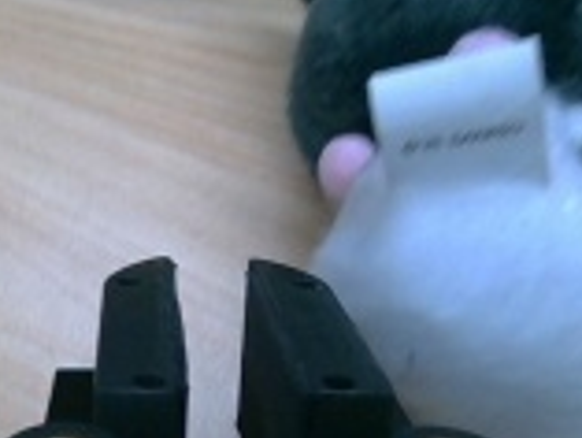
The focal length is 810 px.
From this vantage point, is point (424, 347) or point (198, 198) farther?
point (198, 198)

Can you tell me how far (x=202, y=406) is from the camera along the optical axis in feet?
0.447

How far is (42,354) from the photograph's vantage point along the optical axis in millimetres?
139

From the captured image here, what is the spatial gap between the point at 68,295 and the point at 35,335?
0.010 meters

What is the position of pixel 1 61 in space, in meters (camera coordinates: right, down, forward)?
(-0.069, -0.038, 0.187)

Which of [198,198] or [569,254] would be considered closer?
[569,254]

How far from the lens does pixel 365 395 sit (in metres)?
0.073

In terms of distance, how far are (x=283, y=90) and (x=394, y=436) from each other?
12.3 centimetres

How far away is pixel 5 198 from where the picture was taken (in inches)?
6.33

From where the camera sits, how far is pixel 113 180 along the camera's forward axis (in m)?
0.167

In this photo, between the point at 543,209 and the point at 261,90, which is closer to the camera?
the point at 543,209

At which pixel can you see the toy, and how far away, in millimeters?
(528,209), 99 millimeters

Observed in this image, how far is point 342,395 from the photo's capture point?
7.2cm

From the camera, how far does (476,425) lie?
0.322 feet

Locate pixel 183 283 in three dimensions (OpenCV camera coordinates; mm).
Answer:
(-21, 12, 152)

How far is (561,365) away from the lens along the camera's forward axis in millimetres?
97

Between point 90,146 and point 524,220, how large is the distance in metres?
0.102

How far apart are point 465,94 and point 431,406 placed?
3.5 cm
